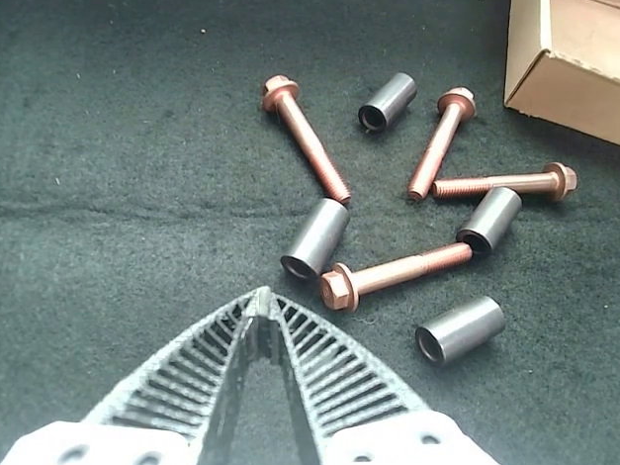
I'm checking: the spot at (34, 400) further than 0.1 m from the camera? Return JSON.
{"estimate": true}
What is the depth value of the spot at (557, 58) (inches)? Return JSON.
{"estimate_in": 9.2}
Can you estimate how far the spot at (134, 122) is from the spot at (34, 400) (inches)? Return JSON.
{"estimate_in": 4.7}
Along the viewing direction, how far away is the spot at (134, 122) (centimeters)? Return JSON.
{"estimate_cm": 20.4}
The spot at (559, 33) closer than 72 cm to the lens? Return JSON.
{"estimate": true}
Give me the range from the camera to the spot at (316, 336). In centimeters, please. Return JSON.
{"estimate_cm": 10.8}
